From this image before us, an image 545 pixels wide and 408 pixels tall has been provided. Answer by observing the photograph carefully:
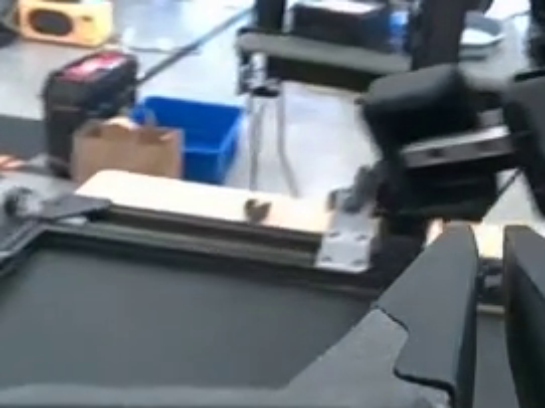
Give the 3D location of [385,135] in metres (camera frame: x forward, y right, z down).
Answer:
(0.248, 0.043, -0.026)

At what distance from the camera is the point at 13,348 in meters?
0.587

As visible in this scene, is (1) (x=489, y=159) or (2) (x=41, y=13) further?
(2) (x=41, y=13)

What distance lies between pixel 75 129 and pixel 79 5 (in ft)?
6.338

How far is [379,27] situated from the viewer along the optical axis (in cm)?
102.2

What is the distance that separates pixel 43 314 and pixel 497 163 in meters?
0.489

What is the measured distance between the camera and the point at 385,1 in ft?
3.471

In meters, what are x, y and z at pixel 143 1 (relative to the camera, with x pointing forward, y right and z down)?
(4.999, -0.916, -1.495)

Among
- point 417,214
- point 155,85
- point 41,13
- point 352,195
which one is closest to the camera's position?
point 417,214

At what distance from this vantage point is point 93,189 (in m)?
0.829

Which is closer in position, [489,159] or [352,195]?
[489,159]

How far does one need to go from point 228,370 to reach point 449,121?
0.386 meters

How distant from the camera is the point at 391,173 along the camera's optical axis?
26.0cm

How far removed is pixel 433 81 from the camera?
0.756ft

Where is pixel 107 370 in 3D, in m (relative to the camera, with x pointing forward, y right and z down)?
(0.567, -0.124, 0.130)

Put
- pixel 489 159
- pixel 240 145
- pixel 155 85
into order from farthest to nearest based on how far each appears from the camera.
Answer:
1. pixel 155 85
2. pixel 240 145
3. pixel 489 159

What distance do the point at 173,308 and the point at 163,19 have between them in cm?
431.3

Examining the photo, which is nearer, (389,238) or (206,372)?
(206,372)

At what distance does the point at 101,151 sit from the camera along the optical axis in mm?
2269

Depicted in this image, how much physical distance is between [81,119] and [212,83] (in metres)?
1.350

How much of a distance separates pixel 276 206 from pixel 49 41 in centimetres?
377.9

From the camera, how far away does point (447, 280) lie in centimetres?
8.2

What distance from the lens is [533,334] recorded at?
0.263 feet
